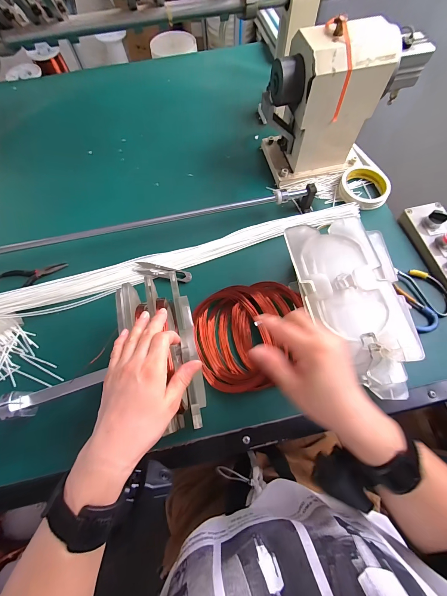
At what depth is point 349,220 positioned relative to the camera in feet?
1.236

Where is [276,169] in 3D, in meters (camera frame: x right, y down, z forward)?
(0.110, -0.269, 0.538)

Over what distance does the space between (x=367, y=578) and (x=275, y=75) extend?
0.598 m

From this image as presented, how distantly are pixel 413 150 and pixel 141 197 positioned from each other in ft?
4.195

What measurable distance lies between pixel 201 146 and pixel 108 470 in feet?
2.089

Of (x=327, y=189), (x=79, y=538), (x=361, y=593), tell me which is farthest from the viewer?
(x=327, y=189)

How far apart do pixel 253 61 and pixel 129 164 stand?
1.610 feet

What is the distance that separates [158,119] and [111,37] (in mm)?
2034

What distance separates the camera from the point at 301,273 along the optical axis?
347 mm

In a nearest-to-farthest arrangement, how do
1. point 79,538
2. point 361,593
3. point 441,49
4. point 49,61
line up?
point 361,593
point 79,538
point 441,49
point 49,61

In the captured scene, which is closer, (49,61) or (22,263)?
(22,263)

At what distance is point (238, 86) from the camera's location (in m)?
0.692

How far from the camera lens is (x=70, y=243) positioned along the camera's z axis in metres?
0.490

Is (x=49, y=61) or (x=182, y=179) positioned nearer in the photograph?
(x=182, y=179)

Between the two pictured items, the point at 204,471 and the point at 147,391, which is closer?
the point at 147,391

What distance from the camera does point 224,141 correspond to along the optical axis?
610 mm

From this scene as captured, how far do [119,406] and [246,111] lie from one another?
0.719 meters

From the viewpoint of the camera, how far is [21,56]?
5.964 ft

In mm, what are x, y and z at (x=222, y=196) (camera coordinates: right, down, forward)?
(-2, -220, 556)

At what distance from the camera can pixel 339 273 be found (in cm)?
35.5

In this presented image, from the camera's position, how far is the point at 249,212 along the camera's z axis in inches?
21.00

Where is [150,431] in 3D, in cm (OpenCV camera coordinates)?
(-6.6, 12.1, 23.3)

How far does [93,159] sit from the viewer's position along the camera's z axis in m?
0.596
